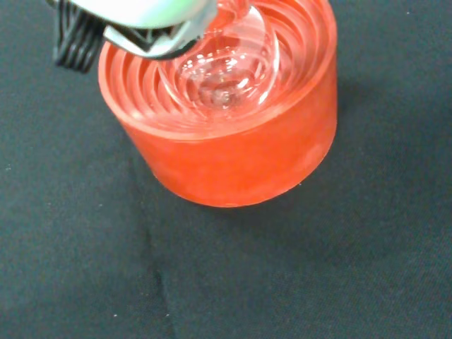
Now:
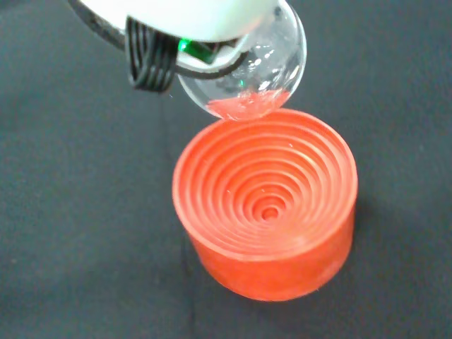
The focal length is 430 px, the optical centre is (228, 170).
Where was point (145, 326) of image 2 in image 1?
[89, 258]
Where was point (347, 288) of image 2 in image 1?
[337, 177]
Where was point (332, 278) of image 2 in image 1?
[317, 169]
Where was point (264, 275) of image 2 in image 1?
[227, 163]
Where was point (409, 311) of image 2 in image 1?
[417, 191]
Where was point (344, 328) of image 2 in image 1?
[337, 223]
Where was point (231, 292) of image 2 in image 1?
[193, 203]
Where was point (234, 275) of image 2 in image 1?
[190, 172]
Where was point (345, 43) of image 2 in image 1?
out of view
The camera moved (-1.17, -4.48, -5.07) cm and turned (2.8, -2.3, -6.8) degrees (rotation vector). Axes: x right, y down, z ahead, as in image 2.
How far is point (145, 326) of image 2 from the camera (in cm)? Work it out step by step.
In image 1: (89, 258)
Lens distortion: small
Corrected for the turn = (89, 258) rotated by (-2.8, 2.3, 6.8) degrees = (96, 263)
Shift in y = 263 - 326 = -63 px
Pixels from centre = 263 - 170 = 93 px
Depth = (focal length * move down - pixels from centre * move ahead) / shift = (430 * (-4.48) - 93 * (-5.07)) / (-63) = (-1926.4 - (-471.51)) / (-63) = -1454.89 / (-63) = 23.1 cm
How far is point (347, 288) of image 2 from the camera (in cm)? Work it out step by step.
In image 1: (337, 177)
Lens distortion: small
Corrected for the turn = (337, 177) rotated by (-2.8, 2.3, 6.8) degrees = (353, 212)
Shift in y = 212 - 288 = -76 px
Pixels from centre = 212 - 170 = 42 px
Depth = (focal length * move down - pixels from centre * move ahead) / shift = (430 * (-4.48) - 42 * (-5.07)) / (-76) = (-1926.4 - (-212.94)) / (-76) = -1713.46 / (-76) = 22.5 cm
